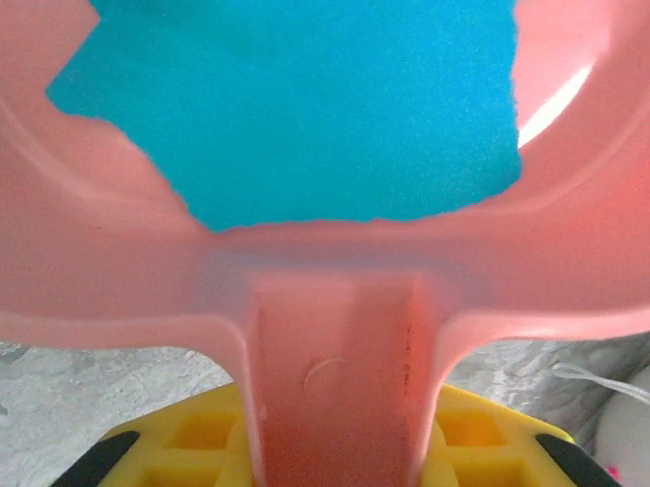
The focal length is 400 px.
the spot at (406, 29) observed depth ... 2.6 inches
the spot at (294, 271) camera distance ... 2.4 inches
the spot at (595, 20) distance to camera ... 2.7 inches
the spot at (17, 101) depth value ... 2.7 inches
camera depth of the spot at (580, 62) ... 2.8 inches
